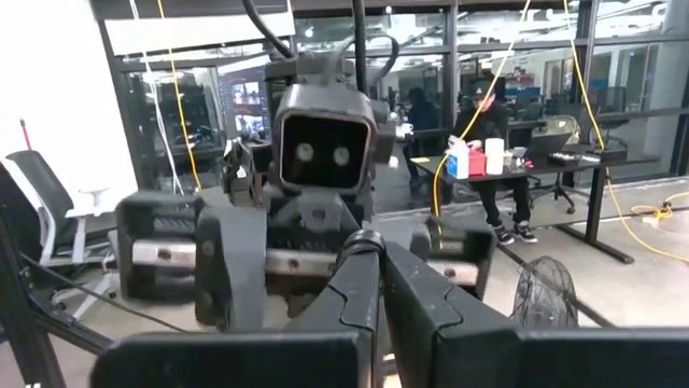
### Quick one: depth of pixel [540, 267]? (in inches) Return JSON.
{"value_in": 63.6}

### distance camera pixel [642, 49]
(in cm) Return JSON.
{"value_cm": 389.7}

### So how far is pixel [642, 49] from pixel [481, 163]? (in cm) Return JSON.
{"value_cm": 325.0}

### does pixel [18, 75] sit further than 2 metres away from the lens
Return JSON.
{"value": true}

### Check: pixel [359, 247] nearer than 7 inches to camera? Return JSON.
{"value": true}

